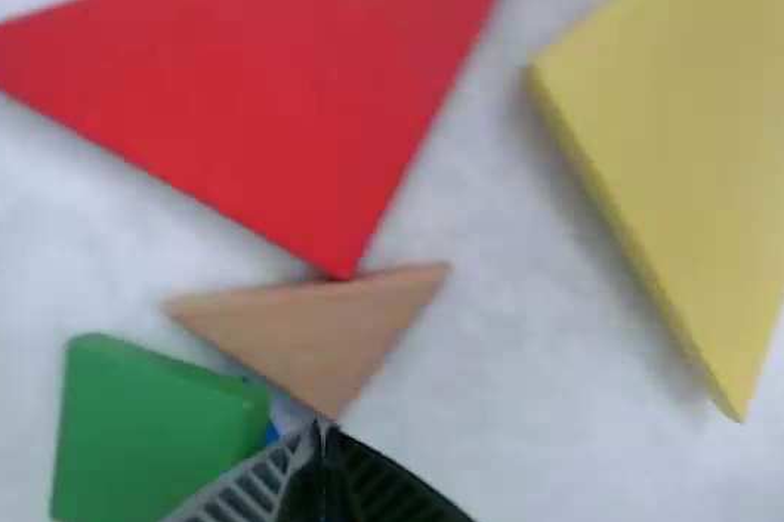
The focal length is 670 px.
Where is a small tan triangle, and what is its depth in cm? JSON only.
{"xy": [308, 333], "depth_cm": 11.5}
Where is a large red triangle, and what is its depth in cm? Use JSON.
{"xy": [258, 107], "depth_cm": 10.7}
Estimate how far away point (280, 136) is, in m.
0.108
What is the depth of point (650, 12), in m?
0.102
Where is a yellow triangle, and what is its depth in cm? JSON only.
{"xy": [694, 166], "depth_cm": 10.7}
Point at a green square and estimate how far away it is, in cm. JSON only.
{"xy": [144, 435], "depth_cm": 11.9}
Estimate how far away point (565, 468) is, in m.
0.132
